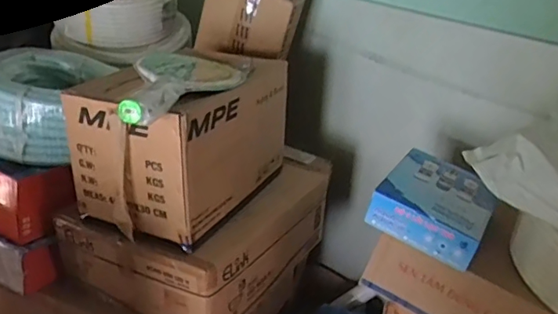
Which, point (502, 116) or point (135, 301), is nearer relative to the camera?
point (135, 301)

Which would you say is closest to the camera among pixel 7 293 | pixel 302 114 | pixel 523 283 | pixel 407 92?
pixel 523 283

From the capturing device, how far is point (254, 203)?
1290mm

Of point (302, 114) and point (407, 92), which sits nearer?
point (407, 92)

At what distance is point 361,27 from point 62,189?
100.2 centimetres

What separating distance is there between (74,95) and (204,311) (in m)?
0.510

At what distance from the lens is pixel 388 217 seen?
3.607 feet

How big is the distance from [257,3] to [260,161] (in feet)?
1.743

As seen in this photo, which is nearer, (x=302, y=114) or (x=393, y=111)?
(x=393, y=111)

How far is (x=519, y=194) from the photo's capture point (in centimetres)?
99.5

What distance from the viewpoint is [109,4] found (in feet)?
5.328

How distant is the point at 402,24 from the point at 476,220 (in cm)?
68.5

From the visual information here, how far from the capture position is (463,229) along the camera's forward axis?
1047 mm

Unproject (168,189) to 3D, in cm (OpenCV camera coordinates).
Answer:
(-21.6, 6.4, 103.2)

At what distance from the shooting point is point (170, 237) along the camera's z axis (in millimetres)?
1077

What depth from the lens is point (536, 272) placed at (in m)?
1.017

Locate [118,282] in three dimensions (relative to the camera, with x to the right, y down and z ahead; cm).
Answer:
(-35.6, 27.7, 116.8)

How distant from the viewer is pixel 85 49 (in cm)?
167.9

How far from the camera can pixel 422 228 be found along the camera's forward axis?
1.065 meters

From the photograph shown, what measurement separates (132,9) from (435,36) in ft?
3.079

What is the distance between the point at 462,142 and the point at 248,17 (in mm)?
732

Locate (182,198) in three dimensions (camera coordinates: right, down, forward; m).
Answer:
(-0.190, 0.082, 1.033)

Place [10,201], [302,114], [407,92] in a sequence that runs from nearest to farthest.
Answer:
[10,201]
[407,92]
[302,114]
